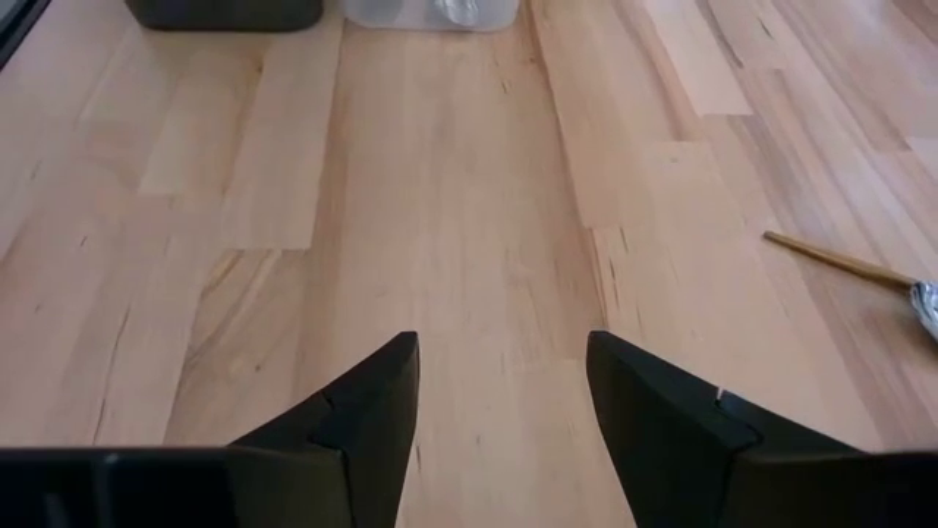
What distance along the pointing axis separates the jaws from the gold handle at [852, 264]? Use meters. about 0.142 m
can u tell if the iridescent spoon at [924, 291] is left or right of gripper right
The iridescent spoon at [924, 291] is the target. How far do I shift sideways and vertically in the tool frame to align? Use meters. right 0.212 m, down 0.036 m
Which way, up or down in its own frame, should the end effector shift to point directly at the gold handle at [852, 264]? down
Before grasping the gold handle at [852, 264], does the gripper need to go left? no
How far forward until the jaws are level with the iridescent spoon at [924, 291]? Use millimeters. about 114 mm
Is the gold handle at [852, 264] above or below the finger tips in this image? above
